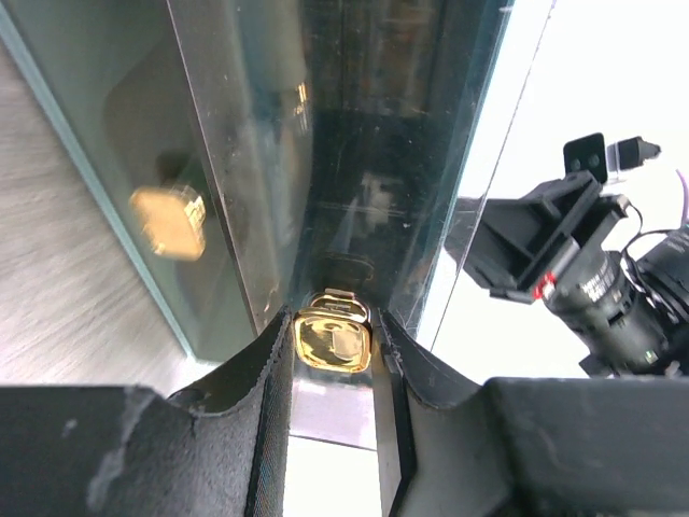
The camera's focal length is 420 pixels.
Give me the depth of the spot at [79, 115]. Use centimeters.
17.1 cm.
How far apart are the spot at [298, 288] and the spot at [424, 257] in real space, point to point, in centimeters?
Best guess: 4.3 cm.
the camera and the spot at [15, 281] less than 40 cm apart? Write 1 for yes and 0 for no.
1
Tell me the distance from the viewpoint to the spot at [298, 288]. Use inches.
The depth is 5.4 in.
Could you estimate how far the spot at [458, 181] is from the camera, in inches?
Somewhere near 4.1 in.
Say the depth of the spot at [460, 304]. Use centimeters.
64.5 cm or so.
